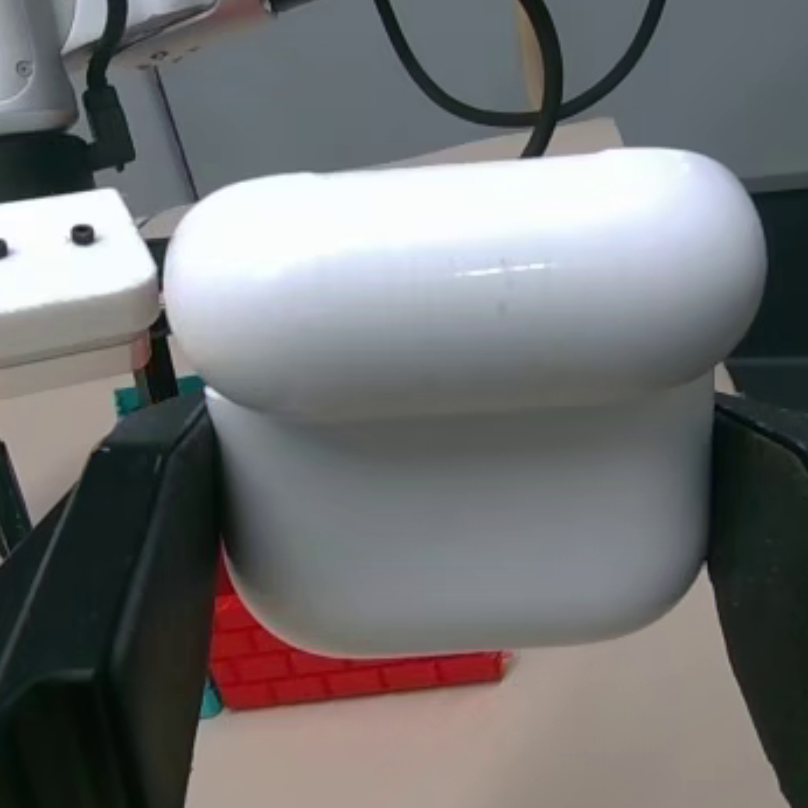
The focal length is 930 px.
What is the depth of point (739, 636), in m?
0.09
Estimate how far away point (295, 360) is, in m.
0.08
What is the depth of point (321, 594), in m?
0.09
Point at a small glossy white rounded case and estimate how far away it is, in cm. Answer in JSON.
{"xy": [451, 358], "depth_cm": 7.6}
